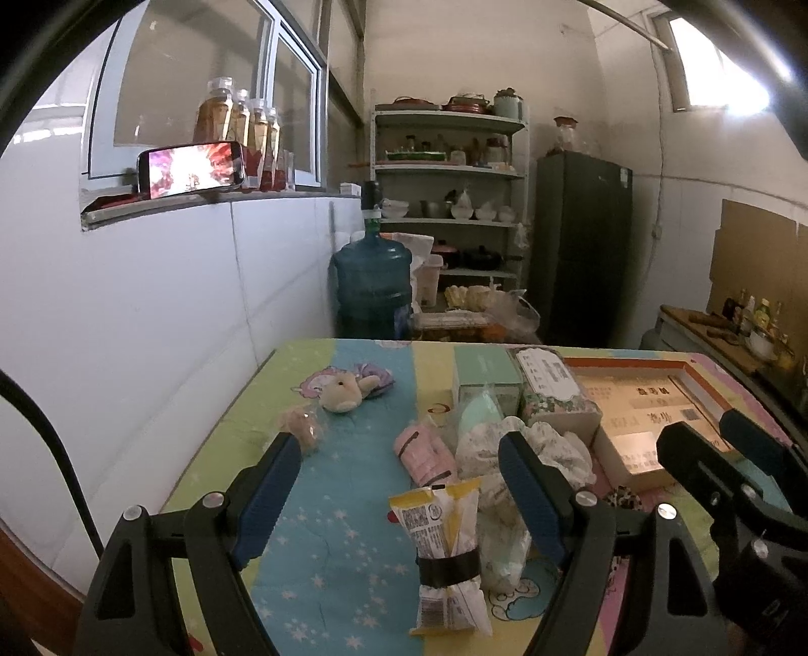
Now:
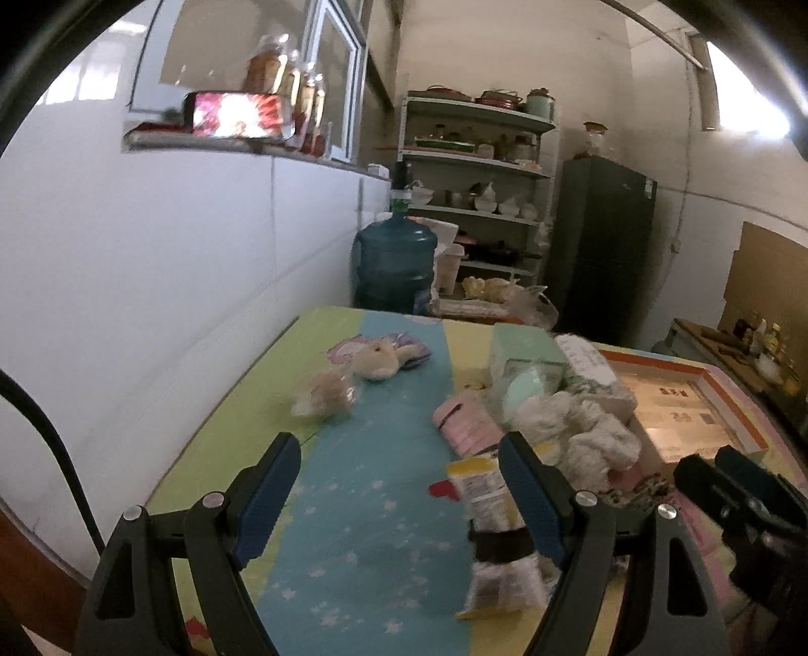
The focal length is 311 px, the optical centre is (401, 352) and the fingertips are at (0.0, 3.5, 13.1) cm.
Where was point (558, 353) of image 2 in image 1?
[517, 372]
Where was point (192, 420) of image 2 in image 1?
[180, 460]
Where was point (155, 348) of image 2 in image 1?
[140, 400]
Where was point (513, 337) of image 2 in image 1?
[471, 359]
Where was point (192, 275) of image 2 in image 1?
[165, 329]
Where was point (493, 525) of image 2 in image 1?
[430, 553]
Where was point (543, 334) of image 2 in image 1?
[503, 352]
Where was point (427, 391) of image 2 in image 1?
[391, 419]
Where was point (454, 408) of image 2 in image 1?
[411, 437]
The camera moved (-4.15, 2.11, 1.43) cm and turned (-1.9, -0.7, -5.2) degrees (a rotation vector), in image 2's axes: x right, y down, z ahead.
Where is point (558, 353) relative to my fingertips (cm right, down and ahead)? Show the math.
Same point in image 1: (517, 372)
Lens distortion: too large to triangulate
Depth ~ 29.1 cm
Right of the camera ~ 16.2 cm
Down from the camera ~ 0.1 cm
Offset = (right, down, depth) - fingertips = (16.2, 0.1, 29.1) - (0.0, 3.5, 13.1) = (16.2, -3.4, 16.0) cm
Would the fingertips close on that exact spot? no
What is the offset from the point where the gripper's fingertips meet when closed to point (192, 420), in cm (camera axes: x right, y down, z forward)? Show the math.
Same point in image 1: (180, 460)
Lens distortion: too large to triangulate
Depth ~ 25.0 cm
Right of the camera ~ -20.6 cm
Down from the camera ~ 6.7 cm
Offset = (right, down, depth) - fingertips = (-20.6, 6.7, 25.0) - (0.0, 3.5, 13.1) = (-20.6, 3.2, 11.9) cm
Would the fingertips close on that exact spot? no
